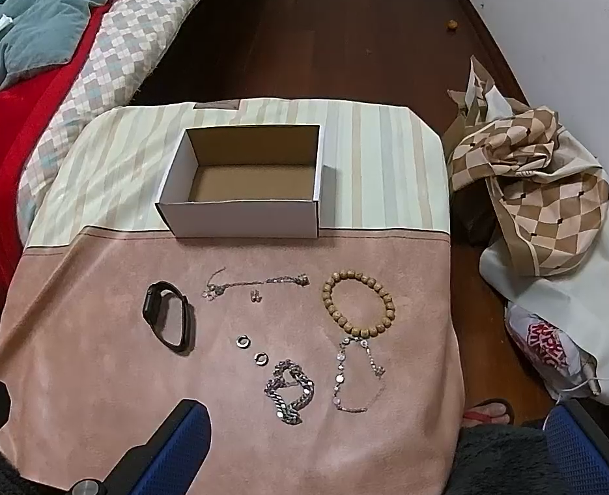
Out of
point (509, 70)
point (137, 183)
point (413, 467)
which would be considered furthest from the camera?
point (509, 70)

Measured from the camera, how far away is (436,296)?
422 mm

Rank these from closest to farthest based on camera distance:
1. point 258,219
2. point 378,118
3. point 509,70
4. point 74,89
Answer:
point 258,219, point 378,118, point 74,89, point 509,70

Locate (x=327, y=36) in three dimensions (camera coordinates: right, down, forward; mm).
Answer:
(60, -891, 1527)

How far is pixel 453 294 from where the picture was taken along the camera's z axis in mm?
885

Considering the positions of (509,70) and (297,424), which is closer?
(297,424)

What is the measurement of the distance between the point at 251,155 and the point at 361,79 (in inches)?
39.50

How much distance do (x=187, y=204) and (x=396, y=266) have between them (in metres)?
0.240

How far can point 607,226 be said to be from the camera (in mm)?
695

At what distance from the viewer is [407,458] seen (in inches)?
13.11

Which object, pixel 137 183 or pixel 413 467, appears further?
pixel 137 183

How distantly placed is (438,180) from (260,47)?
129.2cm

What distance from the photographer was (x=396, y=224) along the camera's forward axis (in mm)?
472

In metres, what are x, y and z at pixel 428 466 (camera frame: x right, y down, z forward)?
(0.113, 0.209, 0.328)

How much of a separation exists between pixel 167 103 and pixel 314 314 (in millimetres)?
1210

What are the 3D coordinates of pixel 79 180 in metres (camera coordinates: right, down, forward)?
(-0.350, -0.109, 0.542)

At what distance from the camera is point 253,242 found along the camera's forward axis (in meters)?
0.469

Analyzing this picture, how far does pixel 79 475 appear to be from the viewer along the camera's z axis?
33.7 cm

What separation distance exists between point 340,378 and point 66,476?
1.102ft

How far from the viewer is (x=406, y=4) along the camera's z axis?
1704 millimetres

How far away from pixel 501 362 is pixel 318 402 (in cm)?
60.4

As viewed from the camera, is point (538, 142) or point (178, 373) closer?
point (178, 373)

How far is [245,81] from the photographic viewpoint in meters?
1.373
